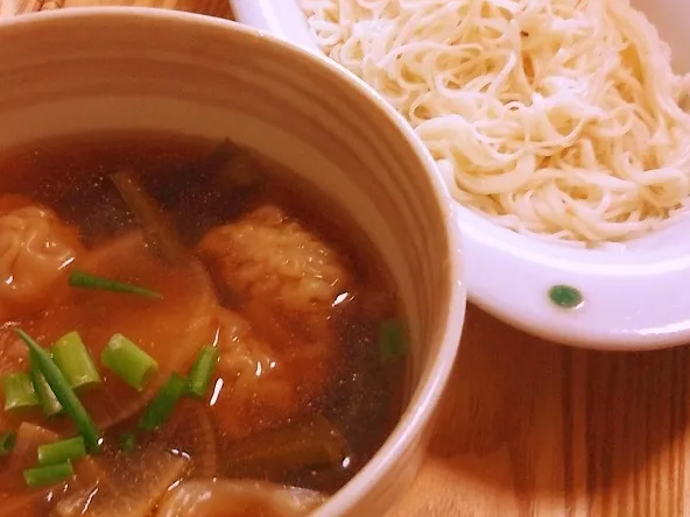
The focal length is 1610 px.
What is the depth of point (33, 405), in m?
0.369
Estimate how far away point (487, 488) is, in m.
0.412
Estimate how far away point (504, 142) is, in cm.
52.4
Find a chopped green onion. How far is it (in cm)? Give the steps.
Position in the image: (63, 392)
Edges: (21, 328), (98, 448)
Span in pixels = √((98 - 21)² + (448 - 328)²) = 143 px
Real span ≈ 3.2 cm
Distance from the camera = focal length · real span / span in pixels = 1610 · 3.2 / 143 = 36.0 cm
